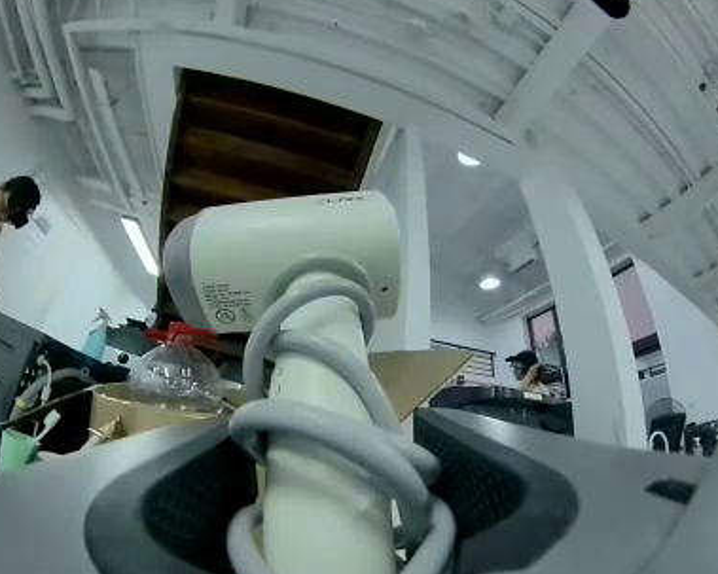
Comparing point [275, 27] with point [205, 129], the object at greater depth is point [205, 129].
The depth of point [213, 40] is 3.5 feet.
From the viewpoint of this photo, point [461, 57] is 4.3 feet away.
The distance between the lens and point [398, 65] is 4.5 feet.
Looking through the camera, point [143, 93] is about 4.2 feet away.
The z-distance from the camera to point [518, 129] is 4.9 feet.
